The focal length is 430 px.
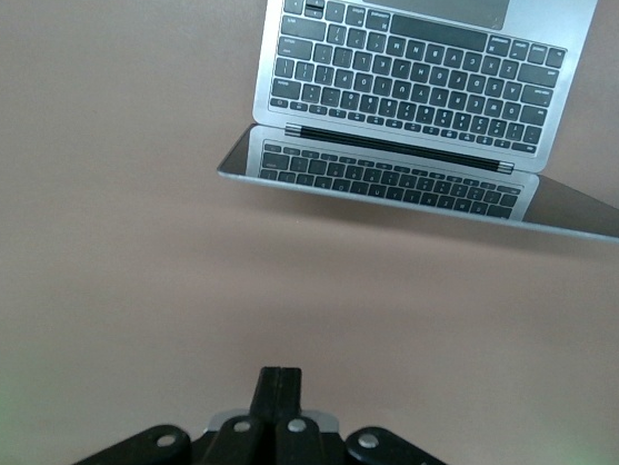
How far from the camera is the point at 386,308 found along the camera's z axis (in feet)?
1.573

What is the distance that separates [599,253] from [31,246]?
609 millimetres

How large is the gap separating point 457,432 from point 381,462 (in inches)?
19.68

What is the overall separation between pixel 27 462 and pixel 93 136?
0.403 metres

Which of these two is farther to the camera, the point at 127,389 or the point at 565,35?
the point at 127,389

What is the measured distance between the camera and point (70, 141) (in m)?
0.412

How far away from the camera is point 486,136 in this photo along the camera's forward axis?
0.428m

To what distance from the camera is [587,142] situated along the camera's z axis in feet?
1.443

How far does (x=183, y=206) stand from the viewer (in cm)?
43.6

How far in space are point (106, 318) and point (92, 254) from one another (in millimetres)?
74

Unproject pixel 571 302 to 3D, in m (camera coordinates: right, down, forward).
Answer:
(0.299, 0.079, 0.490)

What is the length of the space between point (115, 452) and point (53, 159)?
1.285 ft

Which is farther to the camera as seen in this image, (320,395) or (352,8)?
(320,395)

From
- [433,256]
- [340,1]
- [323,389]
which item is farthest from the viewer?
[323,389]

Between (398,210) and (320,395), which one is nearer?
(398,210)

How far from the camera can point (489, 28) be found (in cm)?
40.0

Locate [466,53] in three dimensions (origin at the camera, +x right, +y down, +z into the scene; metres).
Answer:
(0.148, -0.169, 0.405)

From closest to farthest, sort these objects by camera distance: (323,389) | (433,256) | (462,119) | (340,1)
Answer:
(340,1)
(462,119)
(433,256)
(323,389)

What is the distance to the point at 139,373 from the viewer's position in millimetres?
485

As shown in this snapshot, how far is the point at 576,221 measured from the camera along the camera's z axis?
265 millimetres

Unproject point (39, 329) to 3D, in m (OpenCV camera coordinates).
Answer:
(-0.295, 0.106, 0.464)

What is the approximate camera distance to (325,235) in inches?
17.81

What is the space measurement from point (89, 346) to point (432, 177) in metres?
0.403
